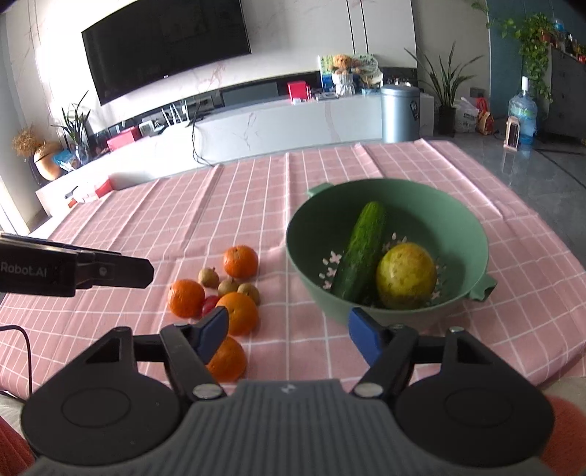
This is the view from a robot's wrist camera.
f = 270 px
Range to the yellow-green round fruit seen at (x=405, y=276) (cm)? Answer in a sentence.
I'd estimate 23.0 centimetres.
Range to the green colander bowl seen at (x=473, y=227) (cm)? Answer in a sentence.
I'd estimate 23.5 centimetres.
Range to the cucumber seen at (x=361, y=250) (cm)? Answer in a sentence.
I'd estimate 26.2 centimetres.
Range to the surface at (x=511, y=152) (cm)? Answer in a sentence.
I'd estimate 144.3 centimetres.
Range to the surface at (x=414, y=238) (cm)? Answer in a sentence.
I'd estimate 32.2 centimetres.
